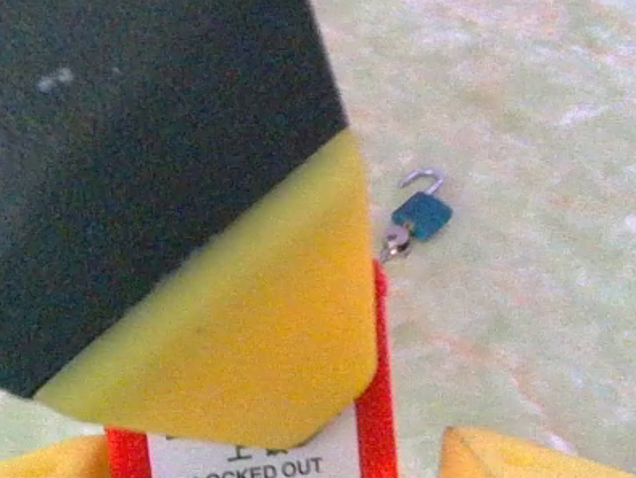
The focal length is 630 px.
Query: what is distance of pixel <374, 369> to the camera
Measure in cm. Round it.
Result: The depth is 8 centimeters.
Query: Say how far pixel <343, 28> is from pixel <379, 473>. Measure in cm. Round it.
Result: Approximately 46 centimeters.
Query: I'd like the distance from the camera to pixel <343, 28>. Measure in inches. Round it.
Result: 20 inches or so.
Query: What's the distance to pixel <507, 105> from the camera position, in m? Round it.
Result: Approximately 0.44 meters.
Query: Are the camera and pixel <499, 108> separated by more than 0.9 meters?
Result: no
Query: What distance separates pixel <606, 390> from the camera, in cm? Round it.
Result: Somewhere near 30 centimeters.
